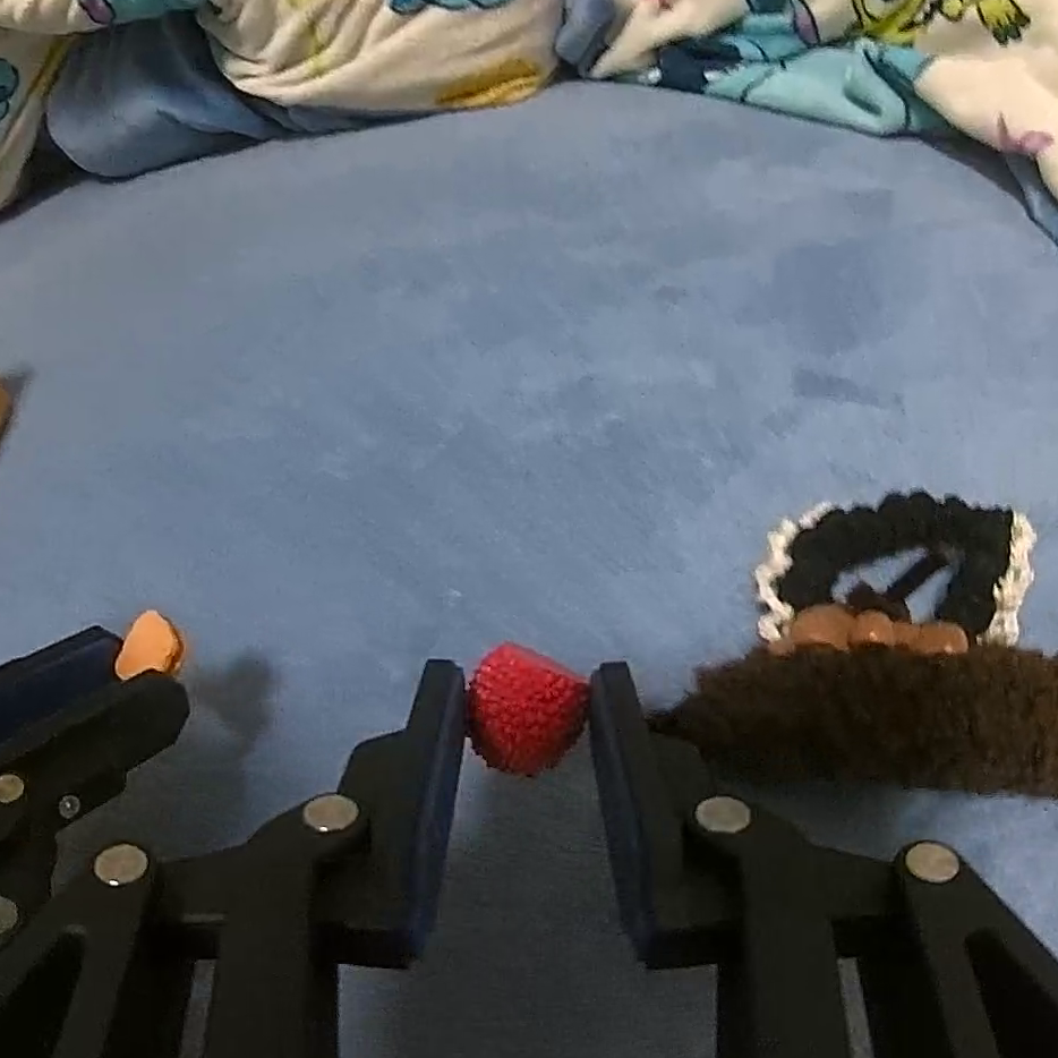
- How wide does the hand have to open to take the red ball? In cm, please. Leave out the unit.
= 2.1
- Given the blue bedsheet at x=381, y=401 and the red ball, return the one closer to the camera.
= red ball
